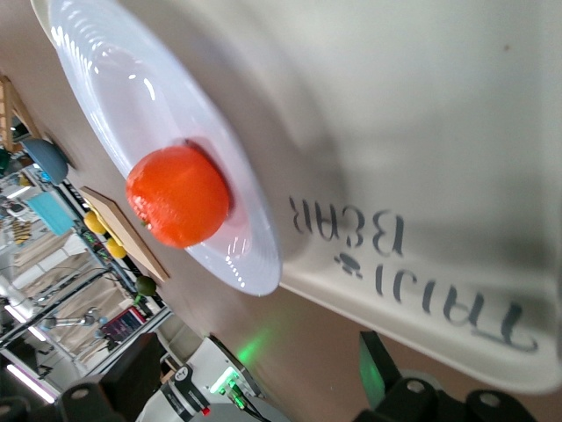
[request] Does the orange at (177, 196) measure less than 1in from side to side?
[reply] nope
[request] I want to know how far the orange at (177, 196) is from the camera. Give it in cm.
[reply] 22.7cm from the camera.
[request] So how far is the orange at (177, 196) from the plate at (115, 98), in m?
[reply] It's about 0.100m.
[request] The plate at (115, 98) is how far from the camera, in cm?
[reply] Roughly 25.7cm from the viewpoint.
